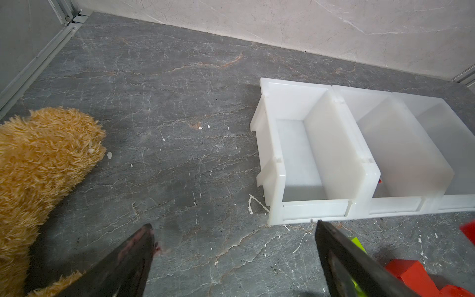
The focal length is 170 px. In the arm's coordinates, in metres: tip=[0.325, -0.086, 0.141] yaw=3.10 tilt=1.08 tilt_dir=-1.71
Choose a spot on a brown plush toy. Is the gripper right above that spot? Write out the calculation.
Brown plush toy: at (52, 149)
Going straight down, the gripper lands at: (218, 251)
Error right in the picture ≈ -0.156 m
Error up in the picture ≈ 0.066 m
Picture right, in the arm's axes = (cos(yaw), sin(yaw)) = (cos(3.10), sin(3.10)) = (-0.999, 0.042)
Picture up, in the arm's axes = (-sin(yaw), cos(yaw)) = (-0.042, -0.999)
Move = error right × picture right + error up × picture up = -0.156 × (-0.999, 0.042) + 0.066 × (-0.042, -0.999) = (0.153, -0.072) m
Goal = tip + move = (0.325, -0.086) + (0.153, -0.072) = (0.478, -0.158) m
Distance to move = √(0.153² + (-0.072)²) = 0.169 m
Lined up (within 0.02 m)? 0.169 ≥ 0.02, so no
